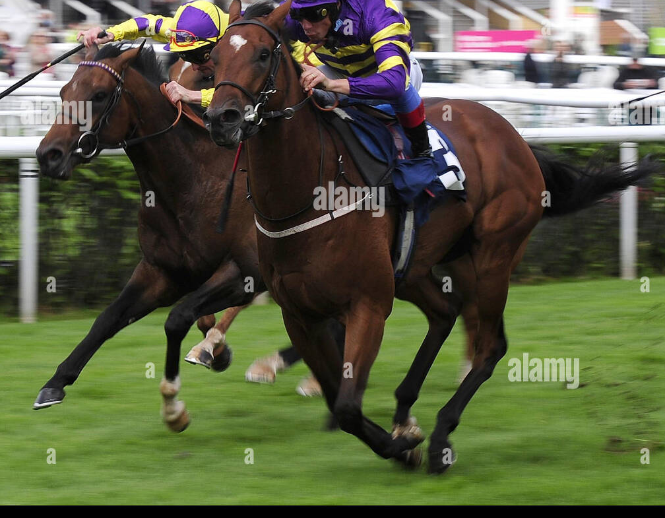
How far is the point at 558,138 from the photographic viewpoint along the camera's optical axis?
8066 millimetres

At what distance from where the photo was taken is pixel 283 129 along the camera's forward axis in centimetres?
385

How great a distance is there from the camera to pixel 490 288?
15.5ft

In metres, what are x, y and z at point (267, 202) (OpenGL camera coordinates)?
(-0.21, 0.18, -3.91)

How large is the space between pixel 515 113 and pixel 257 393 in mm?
3817

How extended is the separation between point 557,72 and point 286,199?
33.6 ft

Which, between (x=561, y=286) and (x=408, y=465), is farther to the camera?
(x=561, y=286)

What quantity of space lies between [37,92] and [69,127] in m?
4.23

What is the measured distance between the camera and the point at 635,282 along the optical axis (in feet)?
26.5

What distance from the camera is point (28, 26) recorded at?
13.3 m

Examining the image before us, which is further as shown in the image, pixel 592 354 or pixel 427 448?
pixel 592 354

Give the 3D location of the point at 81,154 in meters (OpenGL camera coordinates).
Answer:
(-0.94, 0.39, -4.63)

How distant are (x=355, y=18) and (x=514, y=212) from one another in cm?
114

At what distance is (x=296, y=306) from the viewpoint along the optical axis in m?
3.98

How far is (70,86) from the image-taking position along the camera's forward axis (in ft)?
15.1

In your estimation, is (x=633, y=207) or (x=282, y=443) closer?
(x=282, y=443)

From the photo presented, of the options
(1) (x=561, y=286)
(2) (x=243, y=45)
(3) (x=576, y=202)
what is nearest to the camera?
(2) (x=243, y=45)

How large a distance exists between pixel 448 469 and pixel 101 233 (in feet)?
10.9

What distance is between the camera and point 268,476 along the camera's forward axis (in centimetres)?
420

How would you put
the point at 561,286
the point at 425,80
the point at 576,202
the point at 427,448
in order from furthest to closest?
the point at 425,80
the point at 561,286
the point at 576,202
the point at 427,448

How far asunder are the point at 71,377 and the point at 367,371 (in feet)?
4.18

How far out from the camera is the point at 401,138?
4.35 metres

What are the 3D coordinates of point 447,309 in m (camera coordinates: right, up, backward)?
(0.47, -0.21, -5.08)
